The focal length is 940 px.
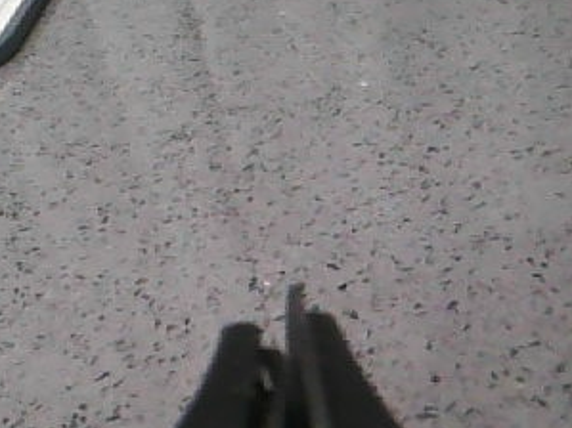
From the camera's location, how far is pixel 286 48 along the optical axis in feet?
1.187

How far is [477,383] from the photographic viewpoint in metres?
0.209

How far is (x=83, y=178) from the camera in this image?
0.998 feet

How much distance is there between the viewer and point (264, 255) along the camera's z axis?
25.7 centimetres

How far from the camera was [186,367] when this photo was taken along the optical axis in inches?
8.91

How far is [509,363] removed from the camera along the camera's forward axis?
0.212 m

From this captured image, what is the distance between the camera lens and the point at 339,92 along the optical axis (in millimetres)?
326

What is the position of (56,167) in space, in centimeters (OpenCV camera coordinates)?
(-7.7, -1.6, 31.4)

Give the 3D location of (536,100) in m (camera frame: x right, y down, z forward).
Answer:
(0.080, -0.036, 0.300)

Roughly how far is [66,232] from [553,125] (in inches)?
5.92

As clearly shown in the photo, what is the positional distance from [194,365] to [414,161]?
0.097 m

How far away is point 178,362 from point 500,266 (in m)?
0.082

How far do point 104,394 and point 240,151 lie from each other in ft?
0.342

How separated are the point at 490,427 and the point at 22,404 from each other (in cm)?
10.7

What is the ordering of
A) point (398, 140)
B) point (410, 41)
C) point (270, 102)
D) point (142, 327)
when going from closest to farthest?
point (142, 327) → point (398, 140) → point (270, 102) → point (410, 41)

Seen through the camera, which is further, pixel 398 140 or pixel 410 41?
pixel 410 41

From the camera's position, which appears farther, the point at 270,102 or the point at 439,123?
the point at 270,102

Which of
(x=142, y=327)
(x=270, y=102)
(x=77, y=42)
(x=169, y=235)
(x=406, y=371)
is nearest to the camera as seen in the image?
(x=406, y=371)

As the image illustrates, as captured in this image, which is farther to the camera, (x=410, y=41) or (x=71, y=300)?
(x=410, y=41)

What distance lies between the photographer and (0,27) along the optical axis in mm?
406

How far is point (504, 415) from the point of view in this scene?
0.657ft

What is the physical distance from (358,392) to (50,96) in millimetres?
289

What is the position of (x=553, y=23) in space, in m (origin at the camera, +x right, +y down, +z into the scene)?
(0.098, -0.070, 0.343)
